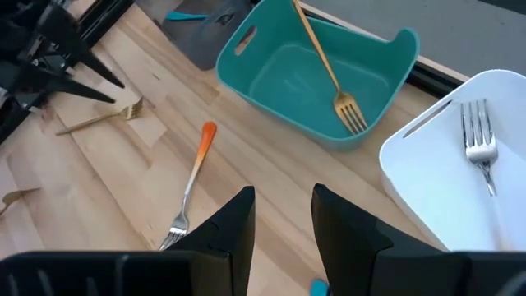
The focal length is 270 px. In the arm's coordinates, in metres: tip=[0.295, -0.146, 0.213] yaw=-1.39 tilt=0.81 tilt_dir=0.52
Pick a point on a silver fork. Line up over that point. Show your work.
Silver fork: at (478, 148)
Where the gripper would land: (333, 236)
Error right in the image ≈ 0.152 m
Error up in the image ≈ 0.079 m
Image right, in the arm's axes = (cos(yaw), sin(yaw)) = (cos(-1.39), sin(-1.39)) = (0.180, -0.984)
Image up, in the arm's axes = (-sin(yaw), cos(yaw)) = (0.984, 0.180)
Move = error right × image right + error up × image up = 0.152 × (0.180, -0.984) + 0.079 × (0.984, 0.180) = (0.105, -0.135) m
Goal = tip + move = (0.295, -0.146) + (0.105, -0.135) = (0.400, -0.281) m
Length of the move = √(0.105² + (-0.135)²) = 0.171 m
Lined up before the move (within 0.02 m)? 0.171 ≥ 0.02, so no
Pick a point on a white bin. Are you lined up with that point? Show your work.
White bin: at (460, 189)
Where the gripper would land: (333, 236)
Error right in the image ≈ 0.131 m
Error up in the image ≈ 0.041 m
Image right, in the arm's axes = (cos(yaw), sin(yaw)) = (cos(-1.39), sin(-1.39)) = (0.180, -0.984)
Image up, in the arm's axes = (-sin(yaw), cos(yaw)) = (0.984, 0.180)
Move = error right × image right + error up × image up = 0.131 × (0.180, -0.984) + 0.041 × (0.984, 0.180) = (0.064, -0.122) m
Goal = tip + move = (0.295, -0.146) + (0.064, -0.122) = (0.359, -0.268) m
Length of the move = √(0.064² + (-0.122)²) = 0.138 m
Lined up (within 0.02 m)? 0.138 ≥ 0.02, so no
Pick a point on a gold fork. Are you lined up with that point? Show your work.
Gold fork: at (333, 78)
Where the gripper would land: (333, 236)
Error right in the image ≈ 0.021 m
Error up in the image ≈ 0.186 m
Image right, in the arm's axes = (cos(yaw), sin(yaw)) = (cos(-1.39), sin(-1.39)) = (0.180, -0.984)
Image up, in the arm's axes = (-sin(yaw), cos(yaw)) = (0.984, 0.180)
Move = error right × image right + error up × image up = 0.021 × (0.180, -0.984) + 0.186 × (0.984, 0.180) = (0.187, 0.013) m
Goal = tip + move = (0.295, -0.146) + (0.187, 0.013) = (0.482, -0.133) m
Length of the move = √(0.187² + 0.013²) = 0.187 m
Lined up (within 0.02 m)? 0.187 ≥ 0.02, so no
